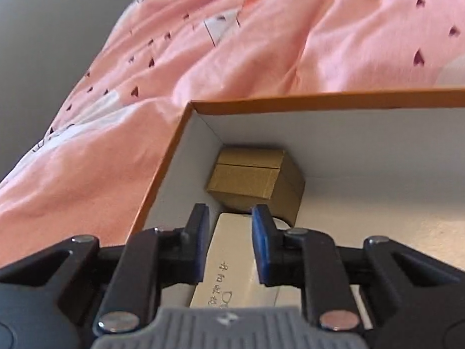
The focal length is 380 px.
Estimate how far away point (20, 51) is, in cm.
124.8
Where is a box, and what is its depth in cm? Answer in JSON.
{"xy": [246, 179], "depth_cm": 29.3}
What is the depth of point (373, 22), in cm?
35.0
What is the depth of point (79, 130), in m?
0.387
